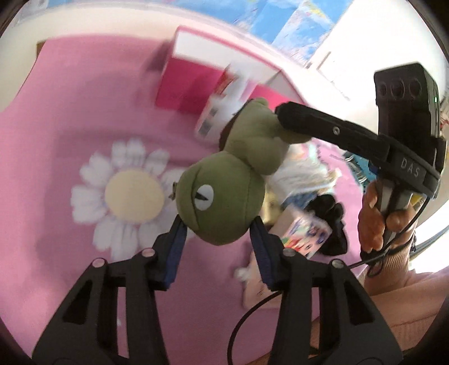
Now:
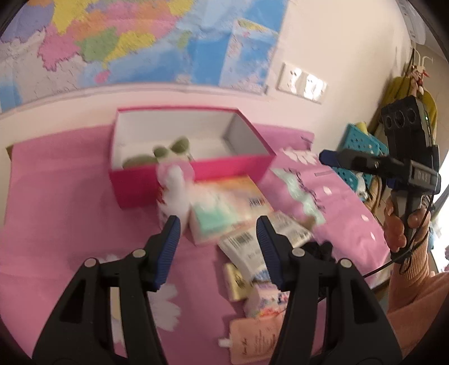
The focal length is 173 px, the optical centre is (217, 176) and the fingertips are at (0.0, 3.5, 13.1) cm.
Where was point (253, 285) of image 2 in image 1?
[284, 209]
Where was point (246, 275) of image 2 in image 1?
[280, 196]
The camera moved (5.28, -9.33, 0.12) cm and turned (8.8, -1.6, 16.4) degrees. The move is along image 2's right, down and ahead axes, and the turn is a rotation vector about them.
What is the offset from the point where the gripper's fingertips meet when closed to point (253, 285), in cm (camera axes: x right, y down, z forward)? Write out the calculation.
Same point in image 1: (284, 209)
Lens distortion: too large to triangulate
Estimated depth: about 18.9 cm
Right of the camera: about 4.7 cm
Down from the camera: about 14.3 cm
From the fingertips = (right, down, depth) - fingertips = (4.7, 14.3, 18.9) - (0.0, 3.5, 13.1) = (4.7, 10.8, 5.8) cm
Between the fingers? no
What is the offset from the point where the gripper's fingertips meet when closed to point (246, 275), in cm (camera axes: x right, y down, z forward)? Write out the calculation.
Same point in image 1: (280, 196)
Lens distortion: too large to triangulate
Estimated depth: about 19.0 cm
Right of the camera: about 3.7 cm
Down from the camera: about 12.5 cm
From the fingertips = (right, down, depth) - fingertips = (3.7, 12.5, 19.0) - (0.0, 3.5, 13.1) = (3.7, 9.0, 5.9) cm
Between the fingers? no
